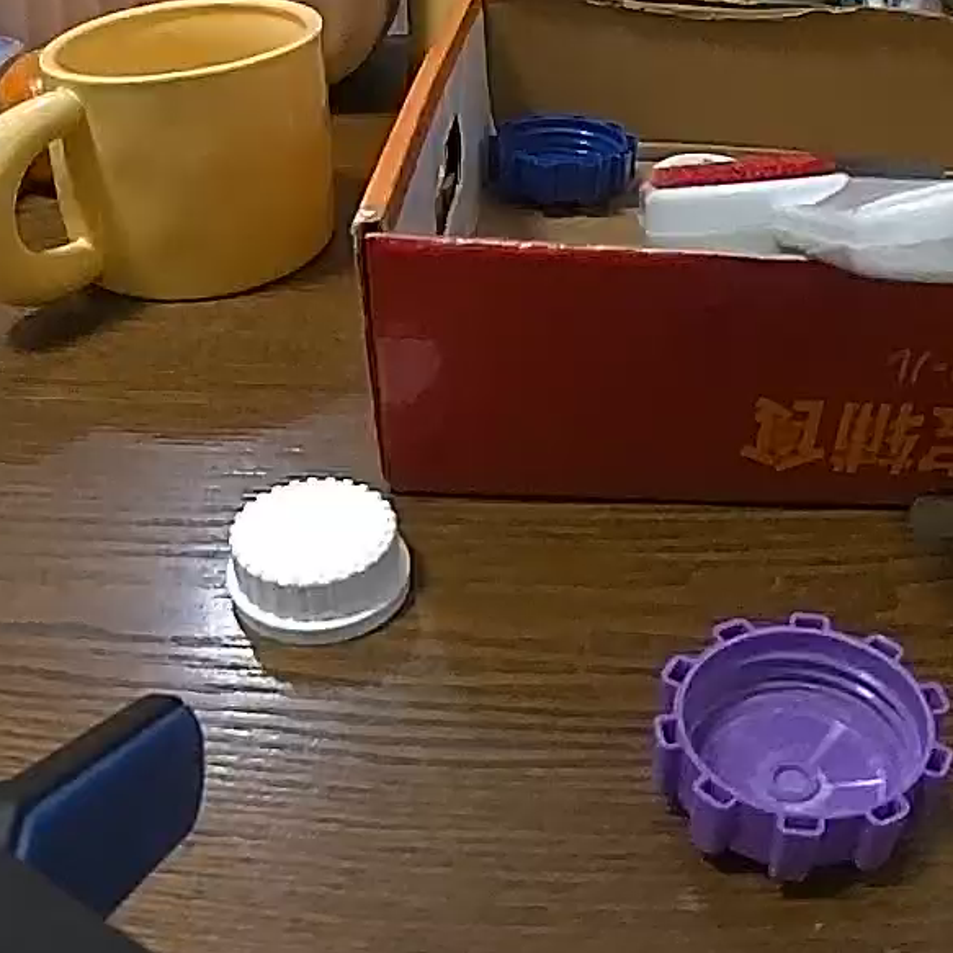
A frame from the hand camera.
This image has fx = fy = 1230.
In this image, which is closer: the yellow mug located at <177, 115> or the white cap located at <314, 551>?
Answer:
white cap
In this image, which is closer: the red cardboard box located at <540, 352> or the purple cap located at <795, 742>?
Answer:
purple cap
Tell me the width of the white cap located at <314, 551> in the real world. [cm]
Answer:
3.9
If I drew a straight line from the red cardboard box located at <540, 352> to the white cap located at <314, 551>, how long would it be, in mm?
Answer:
66
